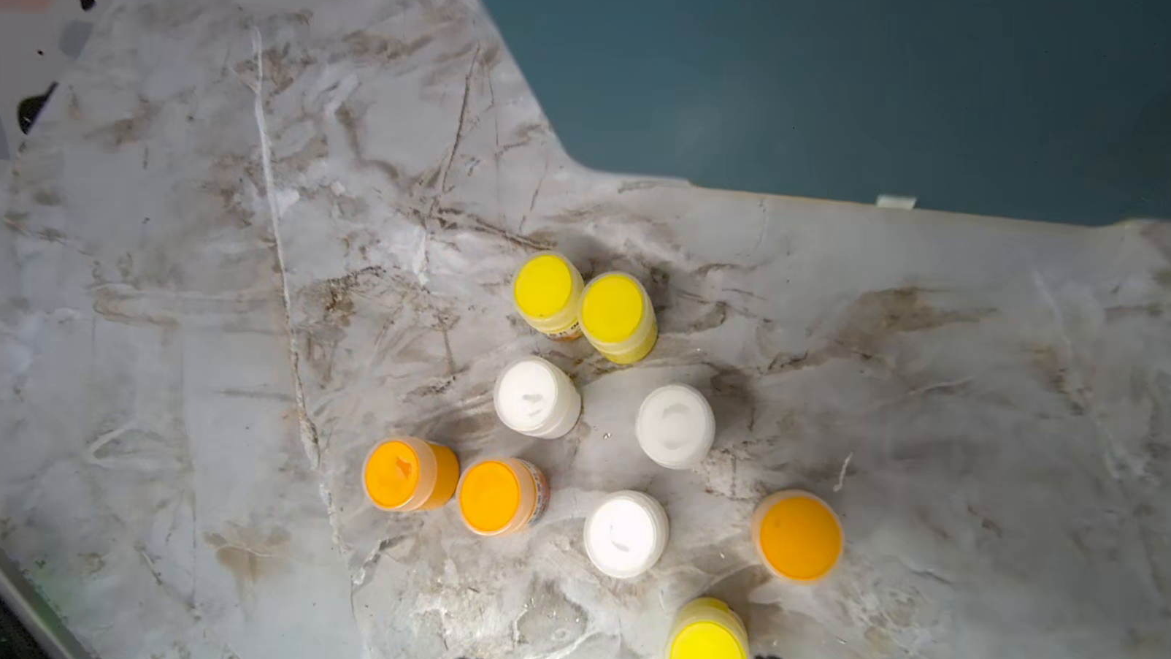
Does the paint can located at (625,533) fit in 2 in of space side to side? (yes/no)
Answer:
Yes
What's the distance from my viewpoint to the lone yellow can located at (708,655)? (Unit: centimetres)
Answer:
Maybe 19.1 cm.
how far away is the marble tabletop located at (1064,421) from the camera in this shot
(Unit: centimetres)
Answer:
Close to 20.7 cm.
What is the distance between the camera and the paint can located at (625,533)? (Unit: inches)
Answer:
Somewhere near 8.1 in.
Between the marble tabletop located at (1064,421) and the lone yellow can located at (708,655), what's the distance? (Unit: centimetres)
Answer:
My estimate is 17.6 cm.
